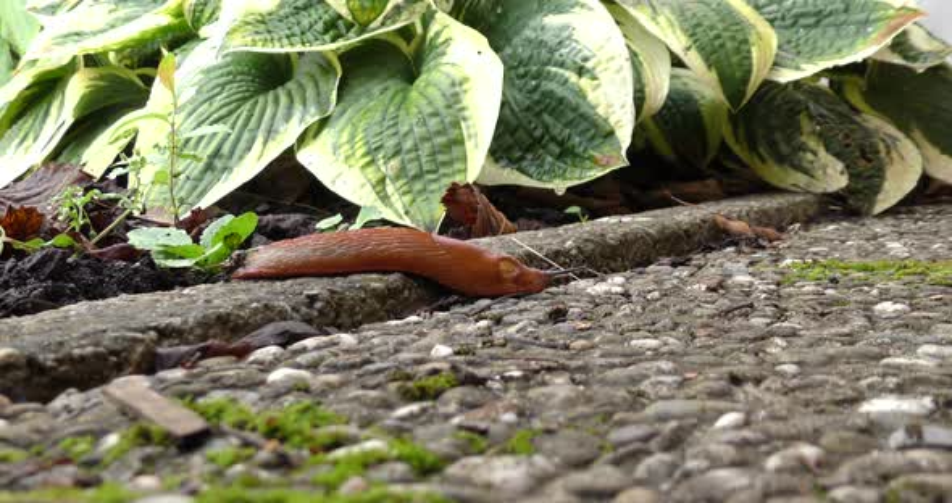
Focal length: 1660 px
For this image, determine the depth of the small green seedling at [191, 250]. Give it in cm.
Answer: About 58.3 centimeters
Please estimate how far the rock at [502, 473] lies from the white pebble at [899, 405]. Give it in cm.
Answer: About 10.9 centimeters
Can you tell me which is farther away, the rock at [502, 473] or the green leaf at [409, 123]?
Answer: The green leaf
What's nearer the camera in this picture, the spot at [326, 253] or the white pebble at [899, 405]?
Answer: The white pebble at [899, 405]
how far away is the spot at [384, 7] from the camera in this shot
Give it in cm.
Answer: About 75.5 centimeters
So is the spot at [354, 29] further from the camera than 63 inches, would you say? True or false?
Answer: False
